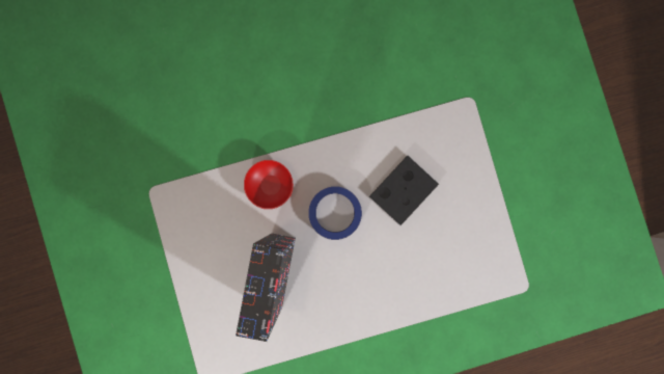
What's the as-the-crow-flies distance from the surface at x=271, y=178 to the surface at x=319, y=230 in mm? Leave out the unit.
142
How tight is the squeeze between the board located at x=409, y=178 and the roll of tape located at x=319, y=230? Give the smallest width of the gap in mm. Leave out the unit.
22
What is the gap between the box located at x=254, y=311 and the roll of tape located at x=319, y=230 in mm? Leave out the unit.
41
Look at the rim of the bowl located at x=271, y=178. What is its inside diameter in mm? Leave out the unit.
92
